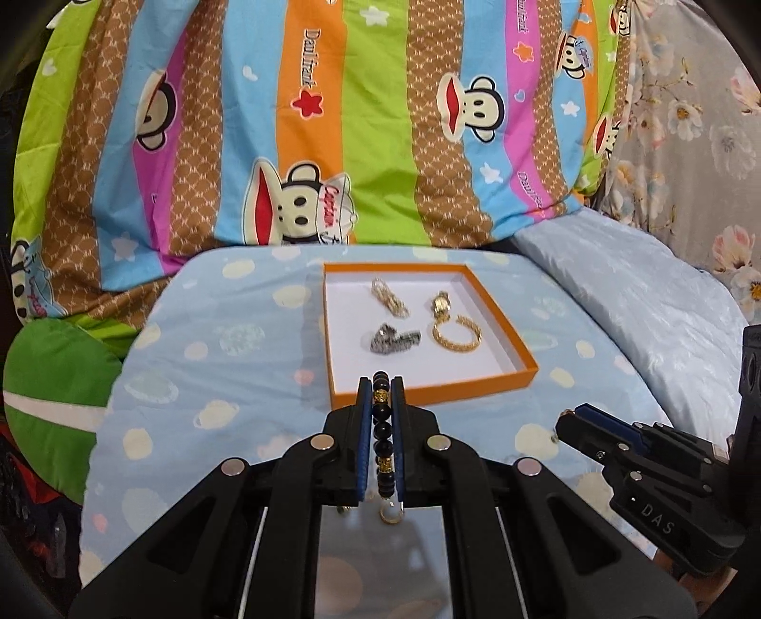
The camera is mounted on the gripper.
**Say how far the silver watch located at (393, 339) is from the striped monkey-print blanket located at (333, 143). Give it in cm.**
Roughly 41.0 cm in a straight line.

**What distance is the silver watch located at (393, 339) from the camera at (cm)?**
Approximately 30.7 cm.

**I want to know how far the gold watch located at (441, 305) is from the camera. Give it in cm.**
Roughly 36.6 cm.

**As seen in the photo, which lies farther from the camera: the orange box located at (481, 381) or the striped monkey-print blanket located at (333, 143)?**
The striped monkey-print blanket is farther.

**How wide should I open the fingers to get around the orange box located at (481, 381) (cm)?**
Around 21.9 cm, I'd say.

